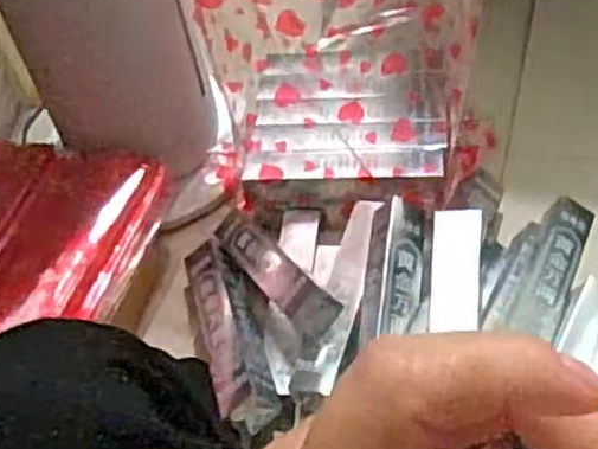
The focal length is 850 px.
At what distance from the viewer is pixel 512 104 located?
3.688ft

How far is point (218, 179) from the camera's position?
1.071m

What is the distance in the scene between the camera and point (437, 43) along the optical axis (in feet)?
3.405

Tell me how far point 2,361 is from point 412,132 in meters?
0.629

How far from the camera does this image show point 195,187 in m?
1.055

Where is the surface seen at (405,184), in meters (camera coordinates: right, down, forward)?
(0.125, -0.048, 0.976)

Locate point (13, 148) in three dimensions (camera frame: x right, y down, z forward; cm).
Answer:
(-32.9, -9.1, 102.4)

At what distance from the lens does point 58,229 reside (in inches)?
38.47

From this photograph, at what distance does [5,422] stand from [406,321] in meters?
0.470

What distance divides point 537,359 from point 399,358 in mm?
27

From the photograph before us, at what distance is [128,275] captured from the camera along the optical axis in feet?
2.980

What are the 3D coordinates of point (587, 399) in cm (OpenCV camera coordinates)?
(5.5, 3.3, 16.1)

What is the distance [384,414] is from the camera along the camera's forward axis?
0.156 metres

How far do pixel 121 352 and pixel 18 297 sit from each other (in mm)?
509

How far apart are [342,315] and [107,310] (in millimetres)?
235

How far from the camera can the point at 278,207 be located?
3.302 ft

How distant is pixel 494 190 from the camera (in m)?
0.975
